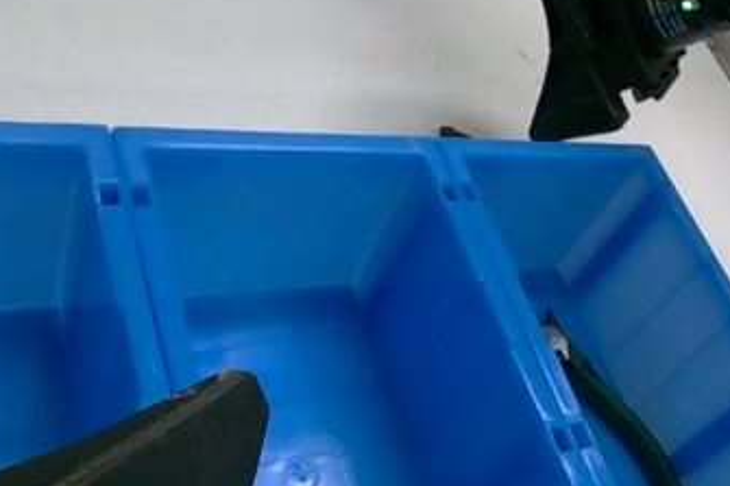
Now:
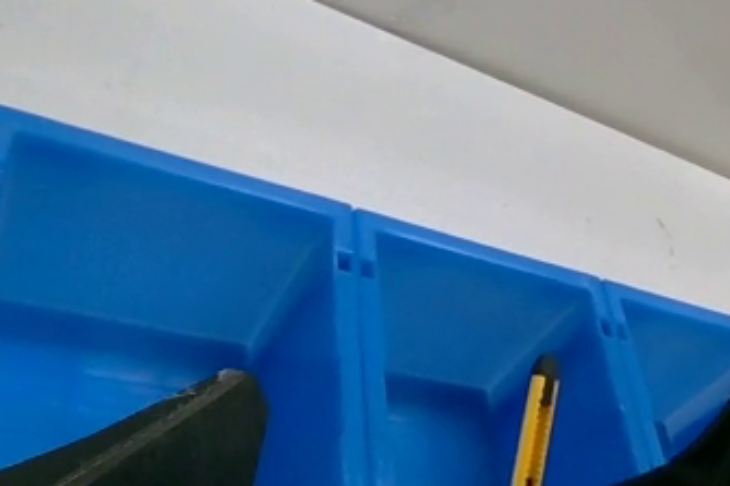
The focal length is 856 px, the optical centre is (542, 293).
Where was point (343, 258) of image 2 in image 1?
[107, 190]
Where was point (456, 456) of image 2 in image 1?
[331, 364]
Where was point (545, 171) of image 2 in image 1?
[379, 24]
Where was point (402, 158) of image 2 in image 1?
[204, 47]
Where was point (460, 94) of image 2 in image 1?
out of view
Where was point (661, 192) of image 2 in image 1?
[517, 20]
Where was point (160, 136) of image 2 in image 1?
out of view
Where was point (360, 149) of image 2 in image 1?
[151, 48]
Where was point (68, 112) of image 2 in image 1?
out of view
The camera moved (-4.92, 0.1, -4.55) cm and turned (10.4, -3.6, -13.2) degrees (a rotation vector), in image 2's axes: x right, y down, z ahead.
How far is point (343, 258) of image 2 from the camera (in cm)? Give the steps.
Match in image 1: (107, 190)
Lens distortion: small
Without the rotation = (107, 190) rotated by (-10.4, 3.6, 13.2) degrees = (194, 259)
Disparity in x = 194 - 343 = -149 px
Pixels from centre = 194 - 542 = -348 px
Depth = (focal length × move right - pixels from centre × move ahead) / disparity = (856 × (-4.92) - (-348) × (-4.55)) / (-149) = (-4211.52 - 1583.4) / (-149) = -5794.92 / (-149) = 38.9 cm
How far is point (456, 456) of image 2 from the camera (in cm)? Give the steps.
Match in image 1: (331, 364)
Lens distortion: small
Without the rotation = (331, 364) rotated by (-10.4, 3.6, 13.2) degrees = (353, 476)
Disparity in x = 353 - 456 = -103 px
Pixels from centre = 353 - 542 = -189 px
Depth = (focal length × move right - pixels from centre × move ahead) / disparity = (856 × (-4.92) - (-189) × (-4.55)) / (-103) = (-4211.52 - 859.95) / (-103) = -5071.47 / (-103) = 49.2 cm
